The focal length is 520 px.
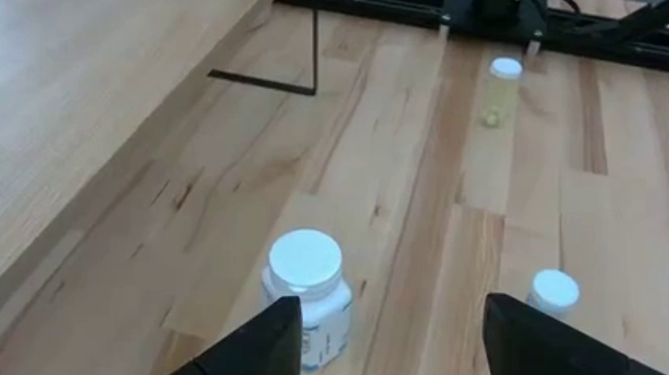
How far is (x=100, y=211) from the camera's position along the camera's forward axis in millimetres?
406

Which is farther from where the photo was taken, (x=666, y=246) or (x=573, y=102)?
(x=573, y=102)

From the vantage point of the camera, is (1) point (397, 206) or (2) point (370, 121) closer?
(1) point (397, 206)

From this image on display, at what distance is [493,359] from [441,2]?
2.095 ft

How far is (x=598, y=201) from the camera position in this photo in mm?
433

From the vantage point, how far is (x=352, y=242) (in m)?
0.392

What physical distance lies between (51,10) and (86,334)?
0.670 feet

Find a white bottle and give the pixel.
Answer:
(306, 296)

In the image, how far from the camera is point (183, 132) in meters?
0.482

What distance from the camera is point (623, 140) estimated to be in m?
0.498

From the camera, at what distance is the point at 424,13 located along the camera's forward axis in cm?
64.0

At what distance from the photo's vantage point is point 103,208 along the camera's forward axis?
1.340ft

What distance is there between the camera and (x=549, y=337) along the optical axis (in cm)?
8.0

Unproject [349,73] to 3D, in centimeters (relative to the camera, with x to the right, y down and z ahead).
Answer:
(1.7, -12.2, 56.6)

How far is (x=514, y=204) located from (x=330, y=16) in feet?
1.185

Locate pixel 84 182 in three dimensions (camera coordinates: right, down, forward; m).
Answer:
(-0.105, -0.002, 0.218)

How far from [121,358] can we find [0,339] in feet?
0.263

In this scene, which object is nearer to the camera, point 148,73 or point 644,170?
point 148,73
